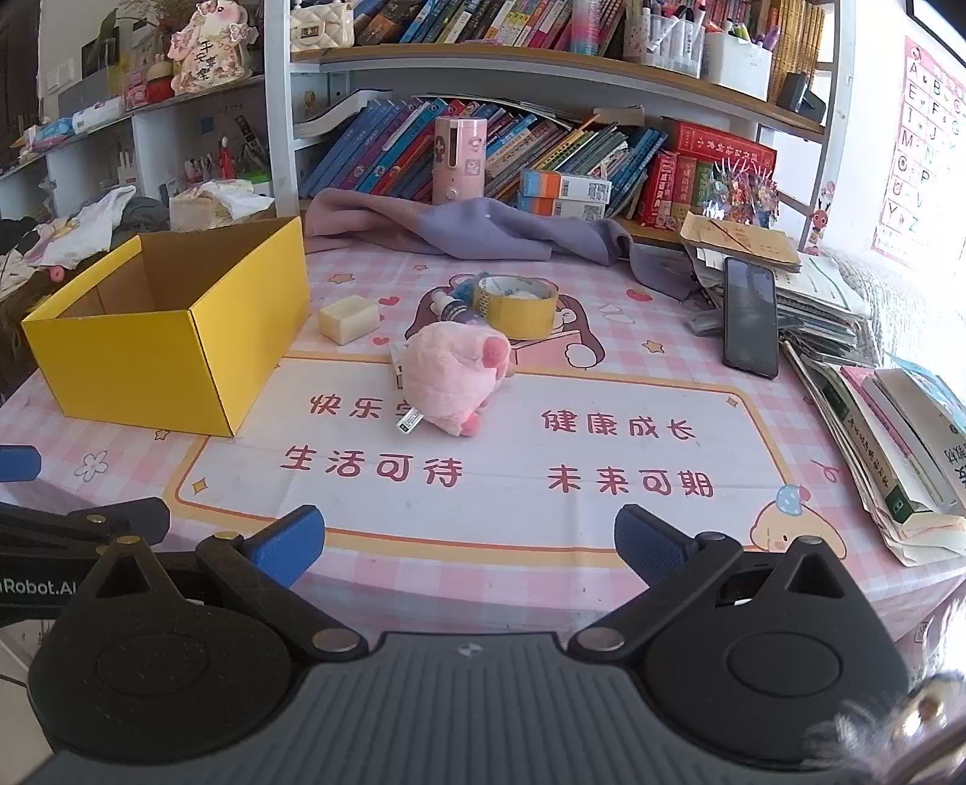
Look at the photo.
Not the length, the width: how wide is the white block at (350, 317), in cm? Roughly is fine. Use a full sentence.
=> From the image, the width of the white block at (350, 317) is estimated at 7 cm.
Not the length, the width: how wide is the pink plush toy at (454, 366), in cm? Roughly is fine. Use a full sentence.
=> From the image, the width of the pink plush toy at (454, 366) is estimated at 7 cm.
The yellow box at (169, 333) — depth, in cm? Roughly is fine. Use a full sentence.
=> In camera coordinates, the yellow box at (169, 333) has a depth of 27 cm.
